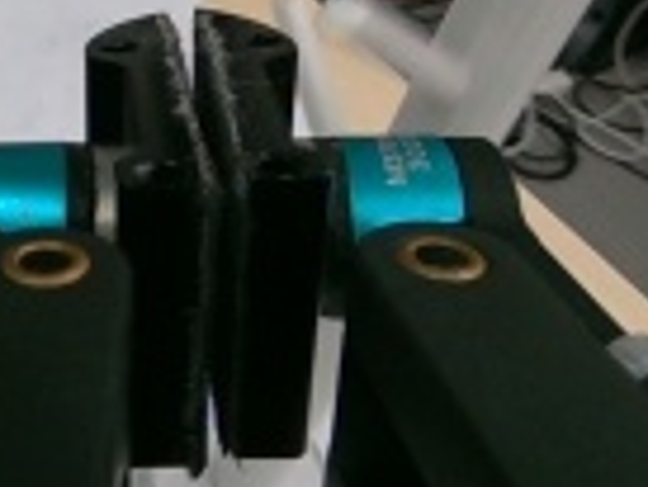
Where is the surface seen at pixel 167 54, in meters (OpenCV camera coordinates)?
(-0.017, -0.021, 0.111)

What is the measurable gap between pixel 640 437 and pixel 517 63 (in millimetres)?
132

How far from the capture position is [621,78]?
1.668 m

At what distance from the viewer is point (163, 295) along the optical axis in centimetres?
9.1

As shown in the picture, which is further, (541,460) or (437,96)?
(437,96)

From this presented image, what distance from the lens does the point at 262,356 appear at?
0.094 m

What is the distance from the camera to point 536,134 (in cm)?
155.1

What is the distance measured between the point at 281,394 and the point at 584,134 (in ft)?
5.048

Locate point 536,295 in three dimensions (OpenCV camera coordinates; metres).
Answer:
(0.014, 0.003, 0.076)

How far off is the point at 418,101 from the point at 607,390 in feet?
0.429

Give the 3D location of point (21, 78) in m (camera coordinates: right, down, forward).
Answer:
(-0.127, -0.070, 0.417)

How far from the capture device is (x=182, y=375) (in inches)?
3.70

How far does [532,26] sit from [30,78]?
11.23 inches

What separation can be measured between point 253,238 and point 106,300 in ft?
0.072

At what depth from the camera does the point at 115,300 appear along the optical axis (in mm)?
69

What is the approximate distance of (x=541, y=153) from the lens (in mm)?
1530

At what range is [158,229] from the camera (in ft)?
0.290

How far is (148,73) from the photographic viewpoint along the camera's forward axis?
4.12 inches
